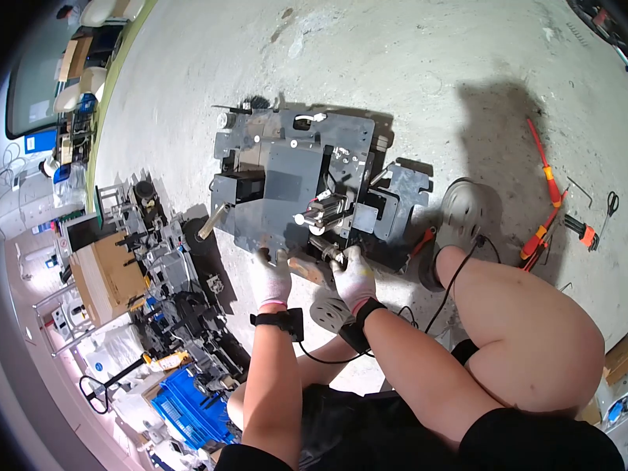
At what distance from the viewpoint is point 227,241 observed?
102.3 centimetres

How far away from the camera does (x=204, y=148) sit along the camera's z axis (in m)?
0.957

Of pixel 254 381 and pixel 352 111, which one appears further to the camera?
pixel 352 111

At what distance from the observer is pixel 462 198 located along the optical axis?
491 millimetres

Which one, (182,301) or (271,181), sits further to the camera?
(182,301)

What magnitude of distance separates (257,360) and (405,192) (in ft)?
1.557

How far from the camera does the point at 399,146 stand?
590mm

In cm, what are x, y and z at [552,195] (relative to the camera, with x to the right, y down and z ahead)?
(60.1, -11.9, 38.0)

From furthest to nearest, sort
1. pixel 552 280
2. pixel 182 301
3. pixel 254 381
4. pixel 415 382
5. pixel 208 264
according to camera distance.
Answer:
pixel 208 264
pixel 182 301
pixel 552 280
pixel 254 381
pixel 415 382

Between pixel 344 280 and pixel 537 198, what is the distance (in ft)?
1.854

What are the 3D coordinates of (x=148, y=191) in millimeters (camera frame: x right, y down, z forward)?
(-1062, -299, 1257)

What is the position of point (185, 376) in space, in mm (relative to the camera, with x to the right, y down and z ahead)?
(-856, 888, 1205)

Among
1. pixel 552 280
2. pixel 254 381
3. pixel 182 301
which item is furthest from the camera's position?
pixel 182 301

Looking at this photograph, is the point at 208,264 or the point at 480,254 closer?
the point at 480,254

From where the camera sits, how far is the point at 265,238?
2.192 feet

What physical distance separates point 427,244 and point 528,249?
30.1cm

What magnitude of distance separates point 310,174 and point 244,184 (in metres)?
0.163

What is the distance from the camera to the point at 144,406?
1394mm

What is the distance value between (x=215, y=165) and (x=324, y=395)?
93.9cm

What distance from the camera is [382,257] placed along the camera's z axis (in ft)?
2.038

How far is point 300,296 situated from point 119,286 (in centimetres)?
159.6

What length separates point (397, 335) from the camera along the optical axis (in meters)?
0.342

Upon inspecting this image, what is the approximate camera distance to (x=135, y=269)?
1.522 meters
